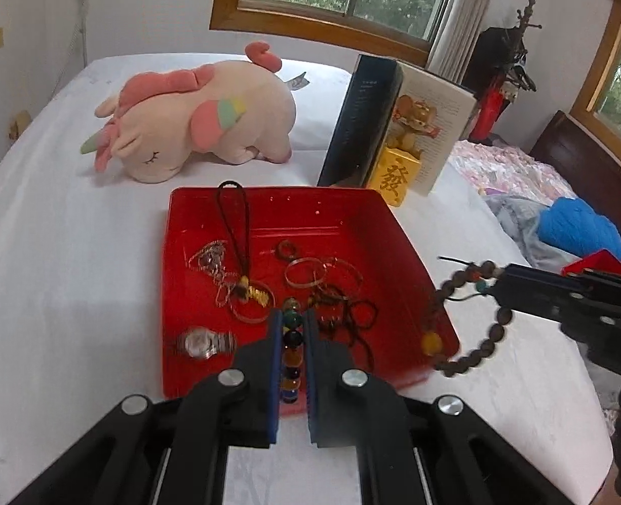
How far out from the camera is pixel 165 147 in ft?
1.119

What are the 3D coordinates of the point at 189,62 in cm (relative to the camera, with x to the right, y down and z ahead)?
(-37.8, -60.3, 80.1)

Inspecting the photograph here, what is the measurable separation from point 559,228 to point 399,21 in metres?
1.830

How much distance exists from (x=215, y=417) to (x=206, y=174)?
1.377 feet

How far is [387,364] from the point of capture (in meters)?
0.300

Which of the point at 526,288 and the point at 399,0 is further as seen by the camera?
the point at 399,0

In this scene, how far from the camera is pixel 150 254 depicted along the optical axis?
1.042 ft

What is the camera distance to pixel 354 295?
350mm

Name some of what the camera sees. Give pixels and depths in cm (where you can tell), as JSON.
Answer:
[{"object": "blue cloth", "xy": [579, 230]}, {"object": "open book", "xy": [397, 129]}, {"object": "multicolored bead bracelet", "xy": [292, 357]}, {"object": "black cord pendant", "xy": [235, 235]}, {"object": "pink plush toy", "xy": [199, 118], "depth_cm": 34.0}, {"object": "red tray", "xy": [397, 235], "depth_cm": 34.4}]

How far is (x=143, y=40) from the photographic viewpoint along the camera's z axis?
3.924 feet

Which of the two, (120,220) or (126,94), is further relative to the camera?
(120,220)

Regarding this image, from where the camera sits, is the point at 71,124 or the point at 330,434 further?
the point at 71,124

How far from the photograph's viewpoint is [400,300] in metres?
0.338

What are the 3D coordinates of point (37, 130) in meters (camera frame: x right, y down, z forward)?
(-0.571, -0.256, 0.425)

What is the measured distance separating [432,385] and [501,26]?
259.9 cm

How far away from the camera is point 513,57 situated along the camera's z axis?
1.584 m

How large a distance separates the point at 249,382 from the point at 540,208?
3.405 feet

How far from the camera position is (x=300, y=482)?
0.674ft
